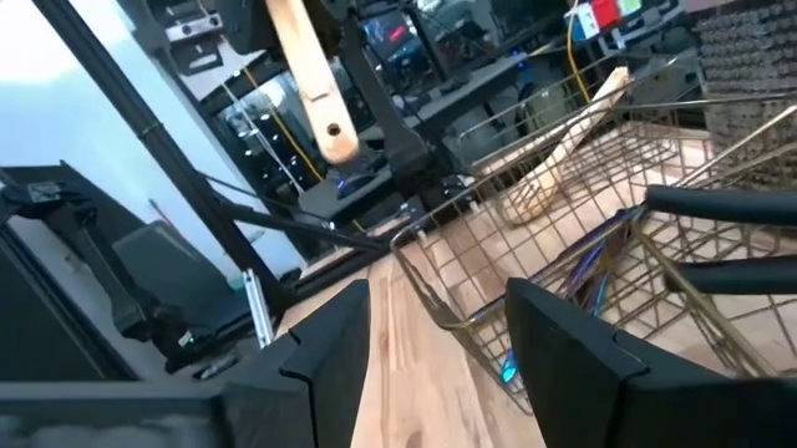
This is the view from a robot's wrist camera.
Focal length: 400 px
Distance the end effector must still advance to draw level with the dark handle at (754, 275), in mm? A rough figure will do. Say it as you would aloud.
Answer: seventy-one millimetres
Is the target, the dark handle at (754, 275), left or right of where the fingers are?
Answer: right
